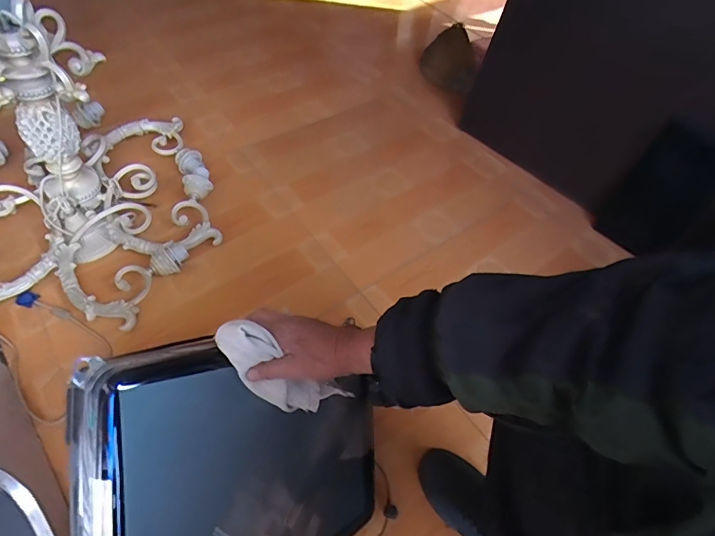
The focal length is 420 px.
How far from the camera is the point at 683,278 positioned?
0.869ft

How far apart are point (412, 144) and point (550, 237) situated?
0.498 meters

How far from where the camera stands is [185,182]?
105.2 centimetres

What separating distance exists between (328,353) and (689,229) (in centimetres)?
145.2

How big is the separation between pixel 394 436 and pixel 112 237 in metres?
0.777

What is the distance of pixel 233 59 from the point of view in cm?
164.2

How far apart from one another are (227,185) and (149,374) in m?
0.880

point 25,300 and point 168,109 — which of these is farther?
point 168,109

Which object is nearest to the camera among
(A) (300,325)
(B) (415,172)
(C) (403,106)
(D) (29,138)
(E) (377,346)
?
(E) (377,346)

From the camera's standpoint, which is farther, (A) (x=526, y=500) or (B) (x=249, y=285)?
(B) (x=249, y=285)

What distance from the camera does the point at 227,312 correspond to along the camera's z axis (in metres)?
0.999

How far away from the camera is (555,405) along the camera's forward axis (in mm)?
333

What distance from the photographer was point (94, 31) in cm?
157.0

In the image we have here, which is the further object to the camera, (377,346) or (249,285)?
(249,285)

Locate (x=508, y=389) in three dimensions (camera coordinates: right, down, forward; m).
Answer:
(0.127, 0.102, 0.354)

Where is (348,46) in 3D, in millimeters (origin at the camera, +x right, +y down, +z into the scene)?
(-32, -794, 1517)

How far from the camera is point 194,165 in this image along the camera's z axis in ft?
3.727

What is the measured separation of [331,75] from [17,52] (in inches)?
39.42

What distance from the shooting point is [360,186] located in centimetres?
118.2

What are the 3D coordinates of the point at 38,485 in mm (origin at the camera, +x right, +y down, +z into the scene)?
(-487, 332, 644)

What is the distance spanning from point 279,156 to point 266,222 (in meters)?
0.227

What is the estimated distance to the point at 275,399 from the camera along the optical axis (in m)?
0.510

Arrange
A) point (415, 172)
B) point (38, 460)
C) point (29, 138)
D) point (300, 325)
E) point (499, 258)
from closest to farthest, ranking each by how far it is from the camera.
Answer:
point (300, 325), point (38, 460), point (29, 138), point (499, 258), point (415, 172)
